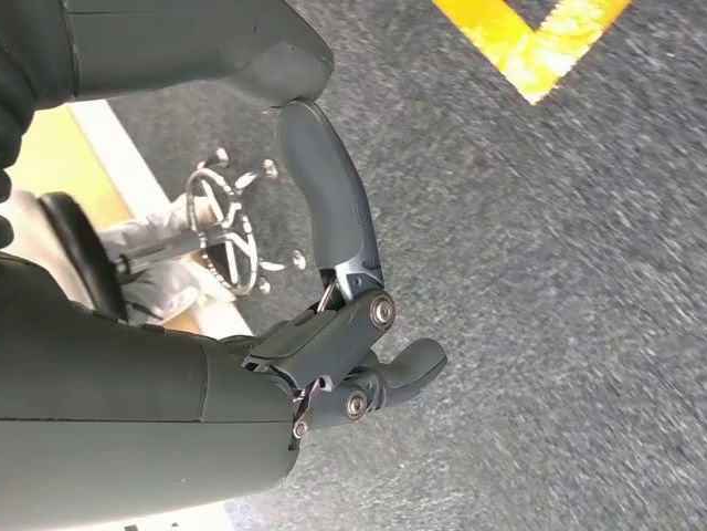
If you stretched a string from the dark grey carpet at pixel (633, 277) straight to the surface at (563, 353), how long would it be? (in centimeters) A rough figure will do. Approx. 14 centimeters.
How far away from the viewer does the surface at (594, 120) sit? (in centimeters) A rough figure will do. Approx. 49 centimeters.
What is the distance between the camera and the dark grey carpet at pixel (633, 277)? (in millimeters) Approx. 517 millimeters.
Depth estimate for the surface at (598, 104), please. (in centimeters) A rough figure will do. Approx. 49 centimeters.
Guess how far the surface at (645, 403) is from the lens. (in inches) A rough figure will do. Approx. 22 inches.
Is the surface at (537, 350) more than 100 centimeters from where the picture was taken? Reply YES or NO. NO.
